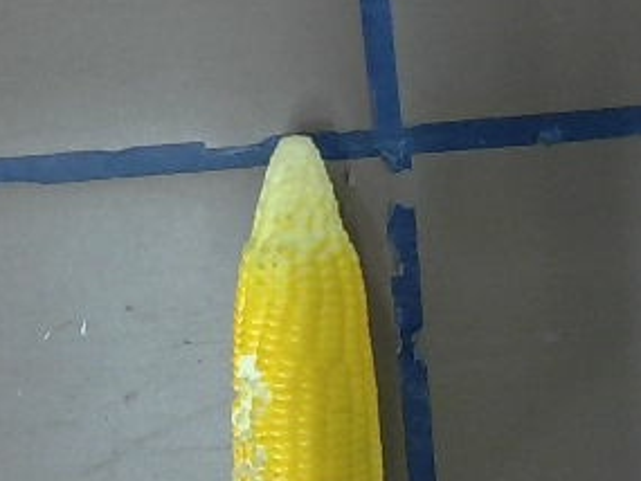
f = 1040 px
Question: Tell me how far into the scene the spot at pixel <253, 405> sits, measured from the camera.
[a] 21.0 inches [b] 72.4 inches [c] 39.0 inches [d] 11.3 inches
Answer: d

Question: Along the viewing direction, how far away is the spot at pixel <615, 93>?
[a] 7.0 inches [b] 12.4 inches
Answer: b

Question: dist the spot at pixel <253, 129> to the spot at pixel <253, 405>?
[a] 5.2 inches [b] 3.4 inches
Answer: b

